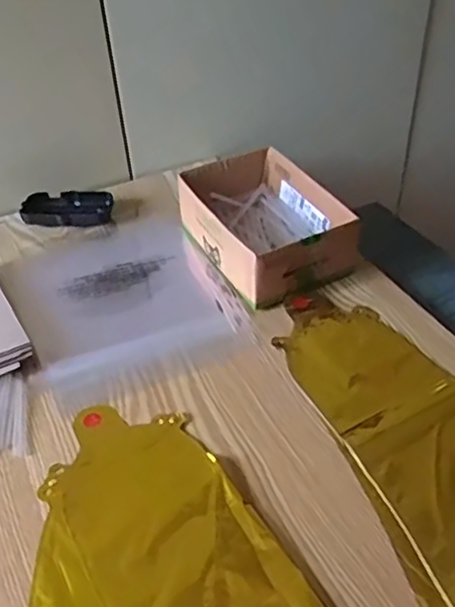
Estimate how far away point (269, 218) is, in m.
0.643
